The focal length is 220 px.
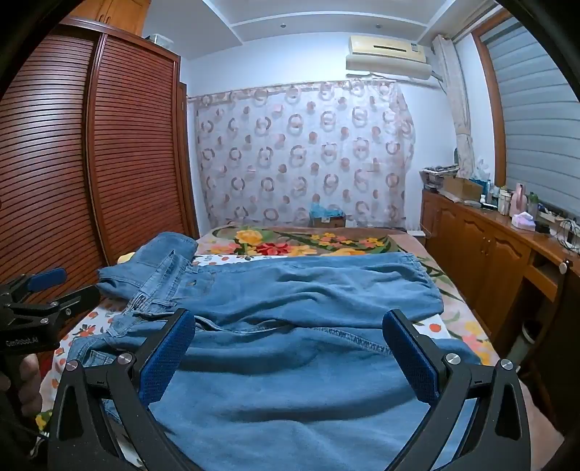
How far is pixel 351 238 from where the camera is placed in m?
1.307

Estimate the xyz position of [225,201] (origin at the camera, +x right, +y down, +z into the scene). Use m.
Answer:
(-0.626, -0.480, 2.352)

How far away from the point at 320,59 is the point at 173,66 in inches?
54.69

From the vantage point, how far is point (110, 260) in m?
0.884

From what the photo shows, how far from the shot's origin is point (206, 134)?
6.982 ft

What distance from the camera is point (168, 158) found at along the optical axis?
1272mm

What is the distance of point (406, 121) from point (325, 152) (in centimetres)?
87.5

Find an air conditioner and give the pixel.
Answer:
(389, 58)

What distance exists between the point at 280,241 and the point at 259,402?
1.176 metres

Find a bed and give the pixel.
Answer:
(467, 337)

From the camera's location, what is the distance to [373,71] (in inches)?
62.31

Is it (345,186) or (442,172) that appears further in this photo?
(345,186)

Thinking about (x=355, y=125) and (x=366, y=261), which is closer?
(x=366, y=261)

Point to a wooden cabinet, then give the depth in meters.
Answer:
(482,246), 0.954 meters

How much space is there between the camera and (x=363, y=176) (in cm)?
198.0

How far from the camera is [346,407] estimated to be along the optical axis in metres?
0.132

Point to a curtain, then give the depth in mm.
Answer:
(300, 151), 2044 mm

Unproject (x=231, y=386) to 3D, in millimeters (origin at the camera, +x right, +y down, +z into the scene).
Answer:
(-42, 109, 153)

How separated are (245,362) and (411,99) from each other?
2.439 metres

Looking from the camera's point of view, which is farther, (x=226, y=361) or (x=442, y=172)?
(x=442, y=172)

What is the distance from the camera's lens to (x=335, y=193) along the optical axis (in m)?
2.086
